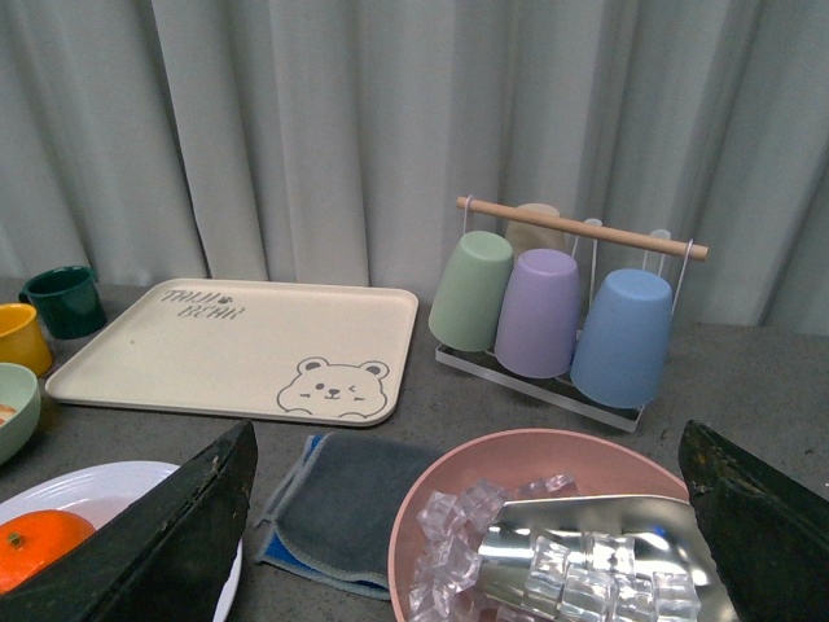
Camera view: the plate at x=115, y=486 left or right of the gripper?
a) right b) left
b

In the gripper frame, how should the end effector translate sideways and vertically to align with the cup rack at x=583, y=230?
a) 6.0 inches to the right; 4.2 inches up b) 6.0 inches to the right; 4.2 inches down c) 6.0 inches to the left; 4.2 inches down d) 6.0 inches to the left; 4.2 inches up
b

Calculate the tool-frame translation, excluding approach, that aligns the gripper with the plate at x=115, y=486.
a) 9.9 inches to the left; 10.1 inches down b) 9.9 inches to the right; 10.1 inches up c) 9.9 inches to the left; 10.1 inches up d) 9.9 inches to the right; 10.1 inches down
a

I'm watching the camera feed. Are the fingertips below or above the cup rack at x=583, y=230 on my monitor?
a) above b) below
b

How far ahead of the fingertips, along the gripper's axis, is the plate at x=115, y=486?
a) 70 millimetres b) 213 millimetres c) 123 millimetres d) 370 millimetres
b

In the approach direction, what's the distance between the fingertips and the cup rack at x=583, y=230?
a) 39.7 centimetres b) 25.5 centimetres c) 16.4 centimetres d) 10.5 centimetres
a

